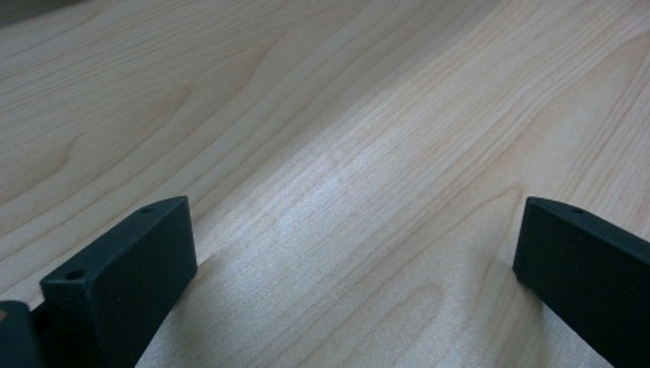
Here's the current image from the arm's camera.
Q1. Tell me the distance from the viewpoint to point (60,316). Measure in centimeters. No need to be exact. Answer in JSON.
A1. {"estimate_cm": 6}

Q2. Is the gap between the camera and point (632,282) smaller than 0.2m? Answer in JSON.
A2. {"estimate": true}

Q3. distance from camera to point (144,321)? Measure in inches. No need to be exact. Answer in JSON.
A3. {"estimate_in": 3}

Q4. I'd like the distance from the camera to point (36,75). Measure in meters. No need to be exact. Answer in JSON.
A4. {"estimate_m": 0.19}

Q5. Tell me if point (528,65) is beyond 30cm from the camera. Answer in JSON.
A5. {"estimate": false}

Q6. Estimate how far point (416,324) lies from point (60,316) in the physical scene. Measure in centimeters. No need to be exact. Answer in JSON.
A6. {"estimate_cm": 10}

